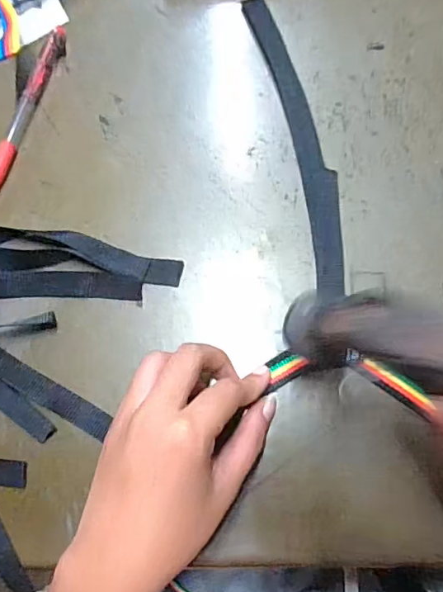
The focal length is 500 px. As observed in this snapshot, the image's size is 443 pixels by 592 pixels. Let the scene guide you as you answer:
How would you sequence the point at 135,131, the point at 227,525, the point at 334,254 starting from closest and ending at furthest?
1. the point at 227,525
2. the point at 334,254
3. the point at 135,131

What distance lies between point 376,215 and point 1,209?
0.242m

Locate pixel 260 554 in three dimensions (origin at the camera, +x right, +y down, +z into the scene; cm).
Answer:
(2.2, 14.9, 27.1)

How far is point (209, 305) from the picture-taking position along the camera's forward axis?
1.026 feet

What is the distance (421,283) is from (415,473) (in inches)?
4.38

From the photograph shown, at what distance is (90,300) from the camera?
0.319m

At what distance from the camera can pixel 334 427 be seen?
0.285m

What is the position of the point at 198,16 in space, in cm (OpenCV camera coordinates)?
(-1.7, -18.8, 36.6)

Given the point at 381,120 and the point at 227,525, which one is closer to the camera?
the point at 227,525

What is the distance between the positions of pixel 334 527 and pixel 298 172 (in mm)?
216

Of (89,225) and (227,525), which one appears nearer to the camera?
(227,525)

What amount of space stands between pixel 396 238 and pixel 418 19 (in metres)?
0.147

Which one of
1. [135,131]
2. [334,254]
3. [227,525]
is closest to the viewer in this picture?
[227,525]

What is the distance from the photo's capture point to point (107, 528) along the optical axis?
0.226 m

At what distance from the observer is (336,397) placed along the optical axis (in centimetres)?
28.7

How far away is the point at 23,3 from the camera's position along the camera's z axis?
36.3 centimetres

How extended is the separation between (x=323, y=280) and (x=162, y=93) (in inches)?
6.72

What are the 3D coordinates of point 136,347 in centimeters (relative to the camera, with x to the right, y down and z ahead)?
(-5.4, 3.3, 30.8)

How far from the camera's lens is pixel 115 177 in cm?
34.2

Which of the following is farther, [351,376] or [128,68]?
[128,68]

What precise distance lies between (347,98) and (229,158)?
8.3 centimetres

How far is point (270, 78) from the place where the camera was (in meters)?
0.346

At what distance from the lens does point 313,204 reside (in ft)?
1.055
